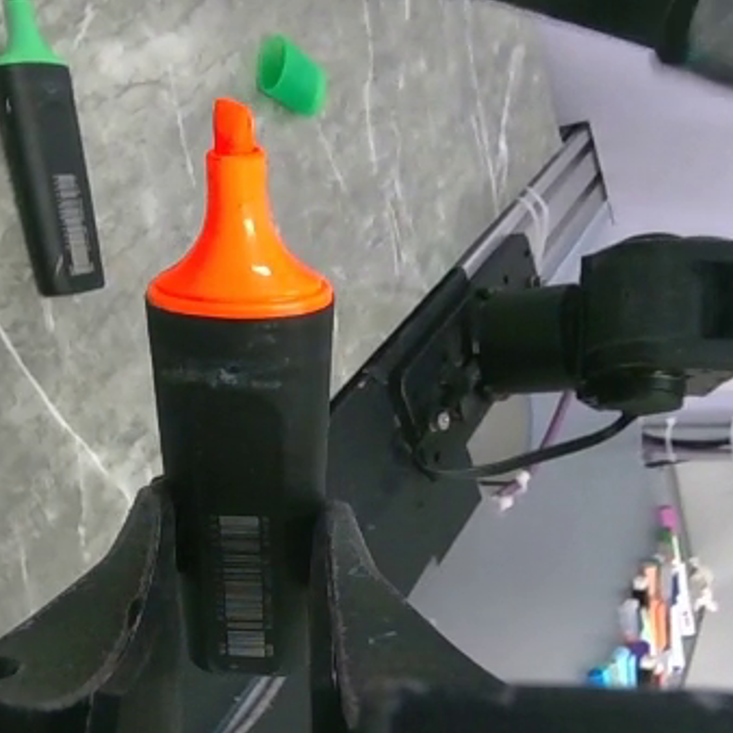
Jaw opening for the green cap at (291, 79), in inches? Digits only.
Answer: 1.4
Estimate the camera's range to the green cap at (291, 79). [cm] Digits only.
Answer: 37.5
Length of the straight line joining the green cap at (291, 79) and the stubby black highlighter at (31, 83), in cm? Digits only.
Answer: 14.3
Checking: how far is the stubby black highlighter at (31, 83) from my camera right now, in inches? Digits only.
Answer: 10.5
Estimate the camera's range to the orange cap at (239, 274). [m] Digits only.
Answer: 0.116
